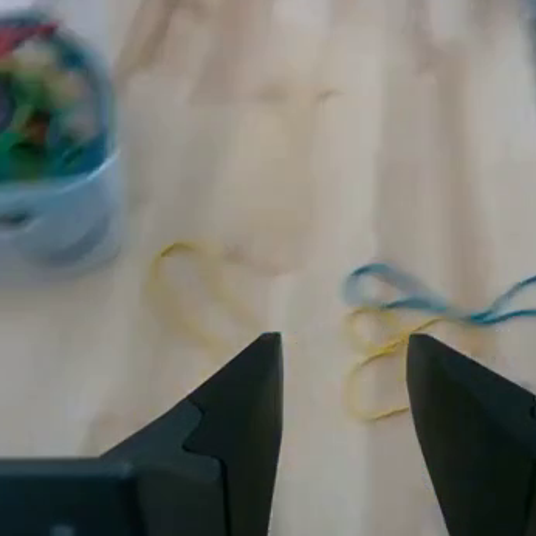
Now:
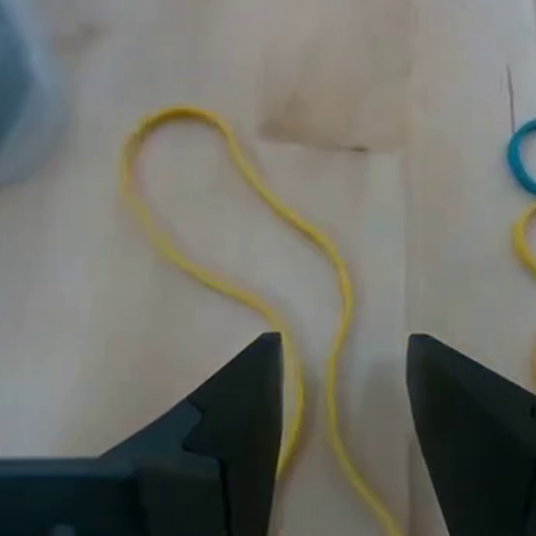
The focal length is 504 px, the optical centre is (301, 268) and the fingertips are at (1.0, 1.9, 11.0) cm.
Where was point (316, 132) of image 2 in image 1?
[252, 260]
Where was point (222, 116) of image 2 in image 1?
[205, 248]
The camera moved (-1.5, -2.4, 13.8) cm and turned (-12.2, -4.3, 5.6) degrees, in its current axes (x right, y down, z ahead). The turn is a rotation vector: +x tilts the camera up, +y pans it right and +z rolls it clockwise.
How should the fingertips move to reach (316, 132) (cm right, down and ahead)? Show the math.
In image 1: (252, 260)
Lens distortion: small
Without the rotation = (252, 260) rotated by (12.2, 4.3, -5.6) degrees = (283, 154)
Disparity in x = 283 - 316 = -33 px
Pixels from centre = 283 - 301 = -18 px
Depth = (focal length × move right - pixels from centre × move ahead) / disparity = (504 × (-1.5) - (-18) × 13.8) / (-33) = (-756 - (-248.4)) / (-33) = -507.6 / (-33) = 15.4 cm
Right of the camera = (x - centre x) × depth / focal length = (316 - 301) × 15.4 / 504 = 0.5 cm
Down from the camera = (y - centre y) × depth / focal length = (132 - 268) × 15.4 / 504 = -4.2 cm
From the fingertips = (right, down, depth) - fingertips = (0.5, -4.2, 15.4) - (1.0, 1.9, 11.0) = (-0.5, -6.1, 4.4) cm
Would the fingertips close on that exact spot? no
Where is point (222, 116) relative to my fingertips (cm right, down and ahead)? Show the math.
In image 1: (205, 248)
Lens distortion: small
Without the rotation = (205, 248) rotated by (12.2, 4.3, -5.6) degrees = (235, 147)
Disparity in y = 147 - 116 = 31 px
Pixels from centre = 147 - 268 = -121 px
Depth = (focal length × move down - pixels from centre × move ahead) / disparity = (504 × (-2.4) - (-121) × 13.8) / 31 = (-1209.6 - (-1669.8)) / 31 = 460.2 / 31 = 14.8 cm
Right of the camera = (x - centre x) × depth / focal length = (222 - 301) × 14.8 / 504 = -2.3 cm
Down from the camera = (y - centre y) × depth / focal length = (116 - 268) × 14.8 / 504 = -4.5 cm
From the fingertips = (right, down, depth) - fingertips = (-2.3, -4.5, 14.8) - (1.0, 1.9, 11.0) = (-3.3, -6.4, 3.8) cm
Would the fingertips close on that exact spot? no
